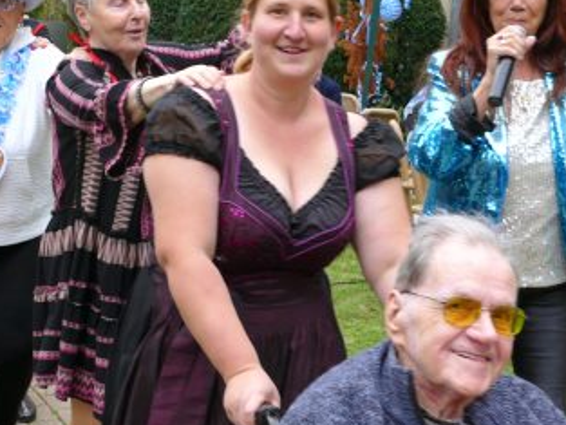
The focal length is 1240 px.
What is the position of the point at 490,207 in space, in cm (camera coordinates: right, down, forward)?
(60, -1, 368)

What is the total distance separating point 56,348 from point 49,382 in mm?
111

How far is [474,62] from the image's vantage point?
3.75m

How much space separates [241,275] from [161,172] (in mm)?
289

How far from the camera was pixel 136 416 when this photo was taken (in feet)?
9.15

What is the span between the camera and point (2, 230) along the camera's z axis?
406 centimetres

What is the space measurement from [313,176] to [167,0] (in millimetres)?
15899

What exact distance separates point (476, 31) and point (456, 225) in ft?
5.52

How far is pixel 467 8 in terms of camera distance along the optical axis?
3759 millimetres

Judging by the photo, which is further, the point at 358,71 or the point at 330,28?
the point at 358,71

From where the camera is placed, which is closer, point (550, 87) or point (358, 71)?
point (550, 87)

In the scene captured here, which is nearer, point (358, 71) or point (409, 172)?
point (409, 172)

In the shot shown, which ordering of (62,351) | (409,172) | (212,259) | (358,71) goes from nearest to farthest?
1. (212,259)
2. (62,351)
3. (409,172)
4. (358,71)

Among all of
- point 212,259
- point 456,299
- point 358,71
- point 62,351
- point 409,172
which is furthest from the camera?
point 358,71

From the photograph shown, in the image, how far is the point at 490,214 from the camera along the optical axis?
12.1 ft

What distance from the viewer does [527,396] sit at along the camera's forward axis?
2.30 meters

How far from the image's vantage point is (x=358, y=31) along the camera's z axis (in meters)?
16.6

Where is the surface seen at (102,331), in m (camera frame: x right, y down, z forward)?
(-0.52, 0.34, 3.52)

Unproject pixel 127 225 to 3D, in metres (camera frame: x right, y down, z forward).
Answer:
(-0.43, 0.03, 3.42)

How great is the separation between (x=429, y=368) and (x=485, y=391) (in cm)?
12

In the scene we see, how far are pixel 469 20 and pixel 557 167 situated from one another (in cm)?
51

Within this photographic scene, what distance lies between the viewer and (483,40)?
377 centimetres

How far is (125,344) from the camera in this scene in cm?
290
